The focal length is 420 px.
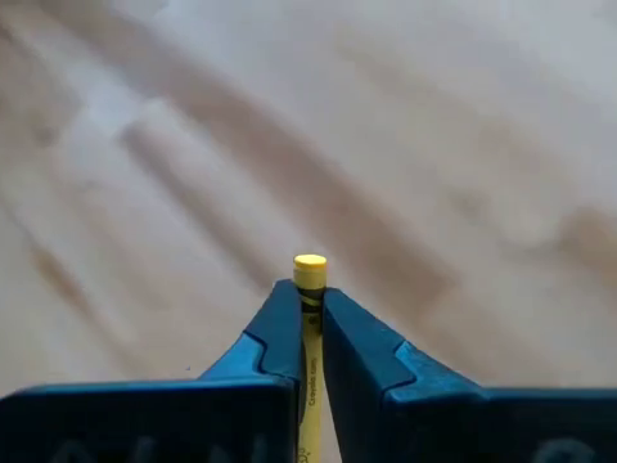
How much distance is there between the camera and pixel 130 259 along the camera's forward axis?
273mm

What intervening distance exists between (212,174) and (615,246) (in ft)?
0.775

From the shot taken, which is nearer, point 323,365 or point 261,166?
point 323,365

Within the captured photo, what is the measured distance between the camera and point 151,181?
0.279 metres

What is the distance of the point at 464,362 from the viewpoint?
236 mm

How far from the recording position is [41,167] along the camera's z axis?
11.56 inches

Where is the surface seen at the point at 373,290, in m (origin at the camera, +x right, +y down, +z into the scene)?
(0.037, 0.034, 0.248)

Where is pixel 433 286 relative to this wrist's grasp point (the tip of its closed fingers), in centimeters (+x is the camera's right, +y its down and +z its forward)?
(6.8, 1.3, 13.4)

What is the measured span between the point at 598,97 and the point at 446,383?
0.837ft

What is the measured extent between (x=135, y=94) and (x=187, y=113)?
45mm

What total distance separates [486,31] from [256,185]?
171 millimetres

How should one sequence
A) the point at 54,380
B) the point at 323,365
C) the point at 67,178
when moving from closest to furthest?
the point at 323,365, the point at 54,380, the point at 67,178

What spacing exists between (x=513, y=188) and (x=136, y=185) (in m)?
0.238

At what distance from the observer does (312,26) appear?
11.03 inches

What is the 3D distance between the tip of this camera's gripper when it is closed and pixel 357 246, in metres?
0.147

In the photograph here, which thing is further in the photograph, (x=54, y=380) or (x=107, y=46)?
(x=107, y=46)

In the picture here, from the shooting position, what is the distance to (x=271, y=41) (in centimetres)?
28.3

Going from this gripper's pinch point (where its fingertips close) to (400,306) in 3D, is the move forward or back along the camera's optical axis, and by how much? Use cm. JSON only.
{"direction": "forward", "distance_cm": 13.5}

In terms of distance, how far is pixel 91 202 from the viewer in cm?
28.3

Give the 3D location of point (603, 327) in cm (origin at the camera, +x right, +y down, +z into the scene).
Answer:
(15.5, 5.1, 22.9)

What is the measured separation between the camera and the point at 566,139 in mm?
246

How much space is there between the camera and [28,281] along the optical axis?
281 mm

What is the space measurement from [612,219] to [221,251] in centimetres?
22.3

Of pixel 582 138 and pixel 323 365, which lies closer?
pixel 323 365

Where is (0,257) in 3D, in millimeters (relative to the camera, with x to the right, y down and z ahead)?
(-224, 19, 287)

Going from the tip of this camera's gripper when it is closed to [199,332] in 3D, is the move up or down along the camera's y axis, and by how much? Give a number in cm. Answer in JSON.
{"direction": "down", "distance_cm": 4.5}

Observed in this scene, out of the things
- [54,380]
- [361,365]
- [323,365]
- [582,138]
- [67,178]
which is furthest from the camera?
[67,178]
